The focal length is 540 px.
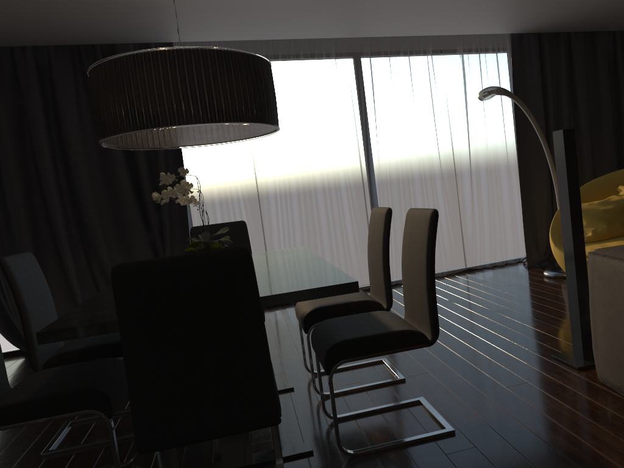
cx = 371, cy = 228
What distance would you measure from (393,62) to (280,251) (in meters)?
3.16

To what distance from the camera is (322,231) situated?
218 inches

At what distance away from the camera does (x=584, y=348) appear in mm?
2921

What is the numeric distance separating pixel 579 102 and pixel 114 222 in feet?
16.4

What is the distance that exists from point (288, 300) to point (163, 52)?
110 centimetres

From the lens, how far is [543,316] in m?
3.92

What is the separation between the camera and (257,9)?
400 centimetres

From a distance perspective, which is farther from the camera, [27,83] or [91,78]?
[27,83]

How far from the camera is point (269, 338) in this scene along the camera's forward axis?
422 cm

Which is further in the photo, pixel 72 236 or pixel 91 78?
pixel 72 236

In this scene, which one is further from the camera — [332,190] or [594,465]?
[332,190]

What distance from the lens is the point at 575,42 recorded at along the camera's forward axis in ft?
19.6

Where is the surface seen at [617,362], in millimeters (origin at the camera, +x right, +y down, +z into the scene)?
(1073, 584, 2334)

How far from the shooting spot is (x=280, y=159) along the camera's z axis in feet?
17.5

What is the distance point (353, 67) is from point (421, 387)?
372cm

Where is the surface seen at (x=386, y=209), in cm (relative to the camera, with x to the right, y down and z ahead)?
(8, -10, 296)

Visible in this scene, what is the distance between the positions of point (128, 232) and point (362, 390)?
2895mm

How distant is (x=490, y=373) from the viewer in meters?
2.93

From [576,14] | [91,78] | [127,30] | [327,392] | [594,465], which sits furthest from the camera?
[576,14]

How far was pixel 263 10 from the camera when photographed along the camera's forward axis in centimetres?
405

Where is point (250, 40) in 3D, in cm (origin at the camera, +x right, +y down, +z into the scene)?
(-116, -183, 520)

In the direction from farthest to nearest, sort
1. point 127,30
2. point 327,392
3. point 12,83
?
point 12,83 → point 127,30 → point 327,392

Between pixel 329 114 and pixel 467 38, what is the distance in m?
1.85
